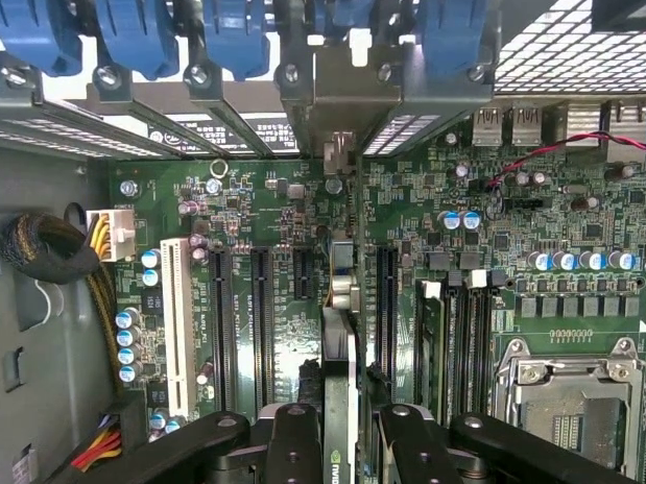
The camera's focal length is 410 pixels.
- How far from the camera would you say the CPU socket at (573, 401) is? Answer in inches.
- 8.2 in or so.
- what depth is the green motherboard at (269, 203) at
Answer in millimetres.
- Maybe 201 mm.
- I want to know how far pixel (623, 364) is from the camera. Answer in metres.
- About 0.206 m from the camera.
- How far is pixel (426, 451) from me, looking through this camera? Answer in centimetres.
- Roughly 8.3 cm.
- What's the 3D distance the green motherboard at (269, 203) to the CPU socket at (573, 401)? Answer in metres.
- Best guess: 0.184 m.
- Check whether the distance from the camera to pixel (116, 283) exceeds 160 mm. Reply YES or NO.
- YES
